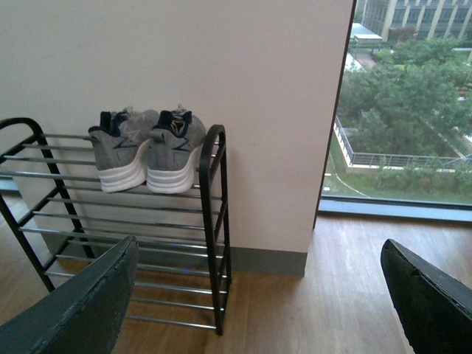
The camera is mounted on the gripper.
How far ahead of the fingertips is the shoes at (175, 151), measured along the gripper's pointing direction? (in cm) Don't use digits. Thirty-nine centimetres.
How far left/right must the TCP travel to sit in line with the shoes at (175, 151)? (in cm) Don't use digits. Eleven centimetres to the left.
